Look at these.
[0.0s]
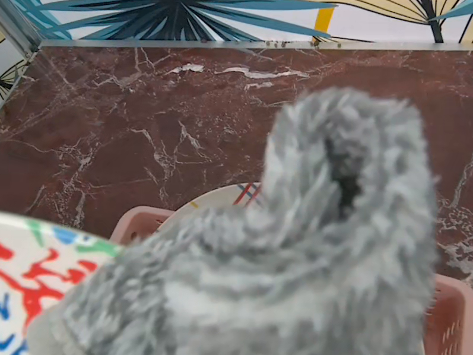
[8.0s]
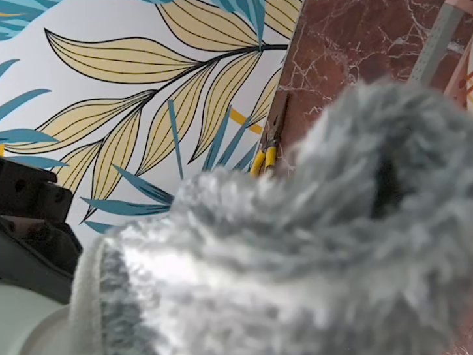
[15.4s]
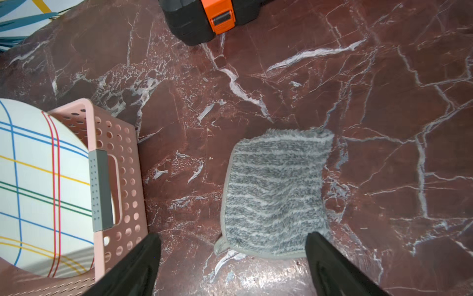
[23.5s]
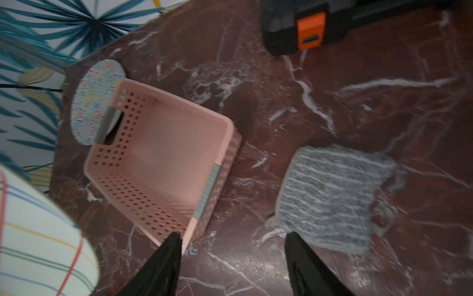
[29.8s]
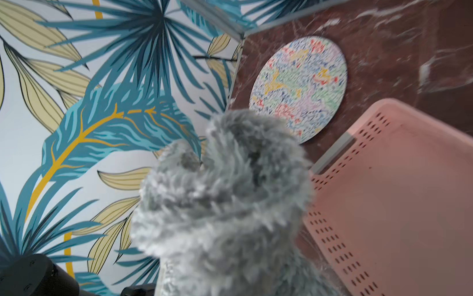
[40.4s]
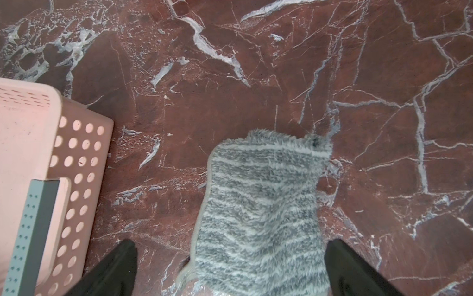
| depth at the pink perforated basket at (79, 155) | 7.4 inches |
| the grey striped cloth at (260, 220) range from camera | 6.6 inches |
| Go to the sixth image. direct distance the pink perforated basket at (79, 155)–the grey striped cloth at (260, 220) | 6.5 inches |
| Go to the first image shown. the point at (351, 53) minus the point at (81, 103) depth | -3.8 inches |
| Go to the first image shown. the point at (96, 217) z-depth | 19.2 inches |
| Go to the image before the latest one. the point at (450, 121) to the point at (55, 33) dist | 29.3 inches |
